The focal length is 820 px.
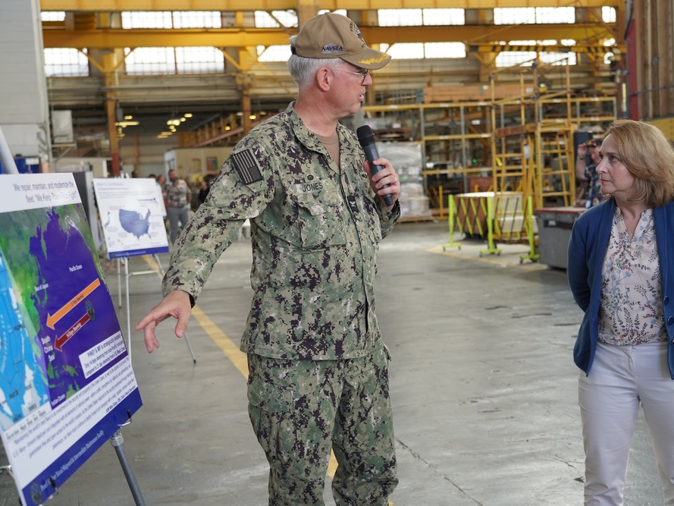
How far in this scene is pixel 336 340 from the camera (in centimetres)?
263

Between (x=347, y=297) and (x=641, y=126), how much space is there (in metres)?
1.29

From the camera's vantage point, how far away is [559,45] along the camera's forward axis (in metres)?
29.8

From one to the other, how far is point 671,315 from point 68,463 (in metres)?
2.06

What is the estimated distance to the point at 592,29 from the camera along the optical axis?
101 ft

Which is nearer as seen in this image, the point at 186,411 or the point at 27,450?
the point at 27,450

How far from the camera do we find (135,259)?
2129cm

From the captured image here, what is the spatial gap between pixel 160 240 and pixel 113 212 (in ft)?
1.94

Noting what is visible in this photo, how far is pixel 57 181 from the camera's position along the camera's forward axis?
280 centimetres

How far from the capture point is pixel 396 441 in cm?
495

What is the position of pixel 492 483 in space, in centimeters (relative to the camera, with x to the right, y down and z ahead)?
(80, 118, 420)

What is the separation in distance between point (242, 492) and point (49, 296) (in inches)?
85.6

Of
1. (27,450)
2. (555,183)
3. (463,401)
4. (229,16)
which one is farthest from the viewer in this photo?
(229,16)

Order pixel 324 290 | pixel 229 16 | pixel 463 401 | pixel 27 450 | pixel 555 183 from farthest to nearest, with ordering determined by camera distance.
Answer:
pixel 229 16 > pixel 555 183 > pixel 463 401 > pixel 324 290 > pixel 27 450

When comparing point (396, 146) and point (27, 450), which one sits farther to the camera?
point (396, 146)

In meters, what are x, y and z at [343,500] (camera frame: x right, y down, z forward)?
(0.02, 0.85, 2.85)

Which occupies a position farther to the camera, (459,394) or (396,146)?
(396,146)

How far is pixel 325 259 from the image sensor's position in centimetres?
262

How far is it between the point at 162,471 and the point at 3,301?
273 cm

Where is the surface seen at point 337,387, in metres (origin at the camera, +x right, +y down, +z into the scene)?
(0.00, 0.43, 2.65)

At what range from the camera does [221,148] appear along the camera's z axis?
34270mm

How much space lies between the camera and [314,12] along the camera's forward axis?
2148 cm

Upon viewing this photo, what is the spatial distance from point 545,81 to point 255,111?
1409cm
